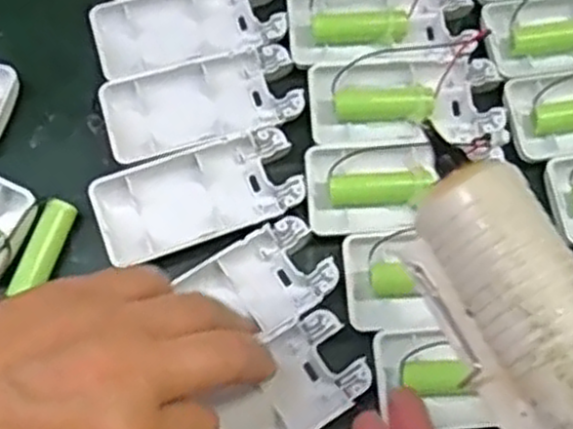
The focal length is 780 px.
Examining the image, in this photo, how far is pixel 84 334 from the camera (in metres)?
0.27

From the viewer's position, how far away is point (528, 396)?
0.23m

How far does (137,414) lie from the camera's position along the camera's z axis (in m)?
0.26

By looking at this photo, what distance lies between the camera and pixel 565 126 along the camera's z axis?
38.0cm

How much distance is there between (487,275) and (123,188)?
19.4 cm

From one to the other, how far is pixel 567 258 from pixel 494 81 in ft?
0.55

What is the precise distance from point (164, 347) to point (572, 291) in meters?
0.14

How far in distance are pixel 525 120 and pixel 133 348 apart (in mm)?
226

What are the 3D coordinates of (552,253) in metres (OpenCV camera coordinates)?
(0.084, 0.012, 0.242)

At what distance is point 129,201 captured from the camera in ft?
1.22

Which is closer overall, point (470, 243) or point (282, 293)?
point (470, 243)

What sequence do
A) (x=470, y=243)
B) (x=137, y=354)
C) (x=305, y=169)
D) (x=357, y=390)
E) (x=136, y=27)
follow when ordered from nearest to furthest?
(x=470, y=243)
(x=137, y=354)
(x=357, y=390)
(x=305, y=169)
(x=136, y=27)

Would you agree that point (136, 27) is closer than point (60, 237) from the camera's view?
No

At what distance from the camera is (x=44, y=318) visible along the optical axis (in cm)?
26.6

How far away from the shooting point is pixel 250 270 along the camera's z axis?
366 mm

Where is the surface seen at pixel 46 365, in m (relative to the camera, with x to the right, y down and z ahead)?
(-0.078, 0.049, 0.256)

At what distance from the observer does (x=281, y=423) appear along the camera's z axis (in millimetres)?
342

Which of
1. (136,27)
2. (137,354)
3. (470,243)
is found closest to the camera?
(470,243)

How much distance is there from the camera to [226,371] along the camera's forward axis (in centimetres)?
28.6

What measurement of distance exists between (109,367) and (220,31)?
0.699ft

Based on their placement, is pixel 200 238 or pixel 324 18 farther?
pixel 324 18

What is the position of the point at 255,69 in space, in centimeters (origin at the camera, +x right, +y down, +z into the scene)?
(-1.6, -7.4, 39.8)

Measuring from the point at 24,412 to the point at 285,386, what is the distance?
129 mm
